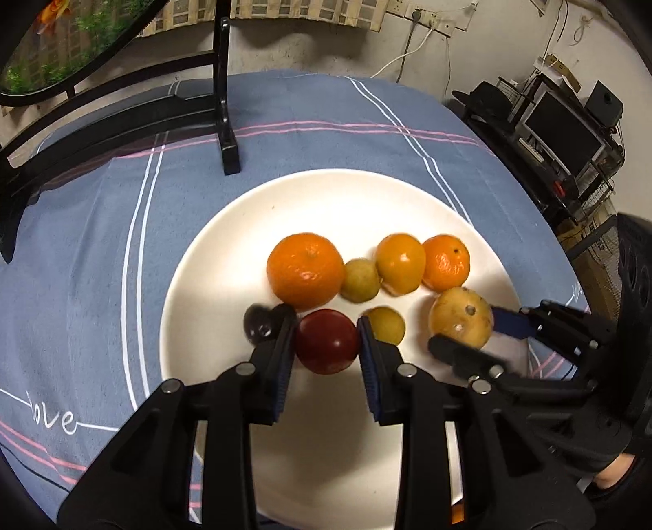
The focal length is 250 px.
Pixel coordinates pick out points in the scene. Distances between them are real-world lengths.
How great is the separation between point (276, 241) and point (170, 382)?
0.393ft

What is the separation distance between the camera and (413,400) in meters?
0.064

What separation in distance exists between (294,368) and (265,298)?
0.048 meters

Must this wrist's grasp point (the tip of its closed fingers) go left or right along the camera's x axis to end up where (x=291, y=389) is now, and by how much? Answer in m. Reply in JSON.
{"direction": "left", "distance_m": 0.020}

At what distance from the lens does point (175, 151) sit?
226 mm

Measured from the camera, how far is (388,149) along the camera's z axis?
263 millimetres

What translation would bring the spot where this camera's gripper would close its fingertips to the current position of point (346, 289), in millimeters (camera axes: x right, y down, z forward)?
(13, -15, 26)

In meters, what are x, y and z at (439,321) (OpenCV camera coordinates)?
(0.074, 0.041, 0.148)

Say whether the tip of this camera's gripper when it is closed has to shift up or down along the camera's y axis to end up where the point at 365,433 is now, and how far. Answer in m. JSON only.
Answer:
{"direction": "down", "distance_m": 0.073}

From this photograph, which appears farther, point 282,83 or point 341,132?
point 282,83

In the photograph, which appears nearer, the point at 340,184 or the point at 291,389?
the point at 291,389

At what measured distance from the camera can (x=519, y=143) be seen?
705 mm

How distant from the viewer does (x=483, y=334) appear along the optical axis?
0.137 metres

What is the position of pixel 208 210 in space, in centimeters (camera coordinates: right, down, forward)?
(-10.0, -4.1, 19.4)

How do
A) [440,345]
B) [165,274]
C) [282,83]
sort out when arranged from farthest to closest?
1. [282,83]
2. [165,274]
3. [440,345]

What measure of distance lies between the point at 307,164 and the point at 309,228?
0.087 m

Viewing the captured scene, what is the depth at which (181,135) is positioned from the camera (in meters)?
0.242

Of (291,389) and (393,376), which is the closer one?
(393,376)

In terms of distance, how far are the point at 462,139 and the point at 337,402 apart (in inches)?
15.82

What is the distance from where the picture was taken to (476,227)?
23.1 centimetres

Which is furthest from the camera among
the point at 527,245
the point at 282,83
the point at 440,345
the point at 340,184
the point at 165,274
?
the point at 282,83

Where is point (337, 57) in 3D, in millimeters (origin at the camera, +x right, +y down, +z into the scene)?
(43, -733, 695)

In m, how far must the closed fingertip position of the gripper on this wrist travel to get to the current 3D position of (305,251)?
0.040

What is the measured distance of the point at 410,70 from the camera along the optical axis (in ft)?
2.564

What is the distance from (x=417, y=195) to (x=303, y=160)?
0.382 ft

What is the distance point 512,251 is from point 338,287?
22.3cm

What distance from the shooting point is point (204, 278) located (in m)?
0.136
